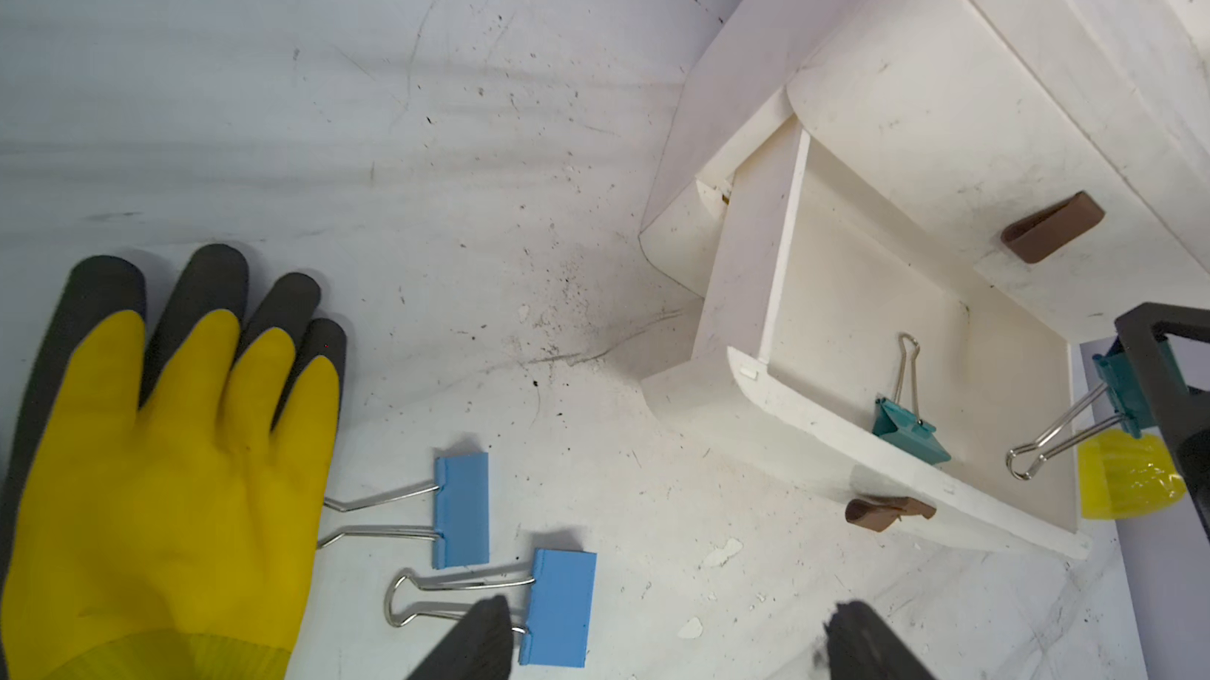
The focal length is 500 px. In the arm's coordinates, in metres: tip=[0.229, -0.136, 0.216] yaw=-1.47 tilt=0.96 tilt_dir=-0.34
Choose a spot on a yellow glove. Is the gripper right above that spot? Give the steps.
Yellow glove: at (179, 443)
Going straight down, the gripper lands at: (475, 577)
Error right in the image ≈ -0.122 m
Error up in the image ≈ 0.048 m
Image right, in the arm's axes = (cos(yaw), sin(yaw)) = (cos(-1.47), sin(-1.47)) = (0.101, -0.995)
Image up, in the arm's axes = (-sin(yaw), cos(yaw)) = (0.995, 0.101)
Move = error right × image right + error up × image up = -0.122 × (0.101, -0.995) + 0.048 × (0.995, 0.101) = (0.035, 0.126) m
Goal = tip + move = (0.229, -0.136) + (0.035, 0.126) = (0.264, -0.010) m
Length of the move = √(0.035² + 0.126²) = 0.131 m
Lined up (within 0.02 m)? 0.131 ≥ 0.02, so no
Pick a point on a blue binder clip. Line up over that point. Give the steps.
Blue binder clip: at (898, 425)
Going straight down, the gripper lands at: (475, 577)
Error right in the image ≈ 0.221 m
Error up in the image ≈ 0.080 m
Image right, in the arm's axes = (cos(yaw), sin(yaw)) = (cos(-1.47), sin(-1.47)) = (0.101, -0.995)
Image up, in the arm's axes = (-sin(yaw), cos(yaw)) = (0.995, 0.101)
Move = error right × image right + error up × image up = 0.221 × (0.101, -0.995) + 0.080 × (0.995, 0.101) = (0.102, -0.212) m
Goal = tip + move = (0.229, -0.136) + (0.102, -0.212) = (0.331, -0.348) m
Length of the move = √(0.102² + (-0.212)²) = 0.235 m
Lined up to begin with (within 0.02 m)? 0.235 ≥ 0.02, so no
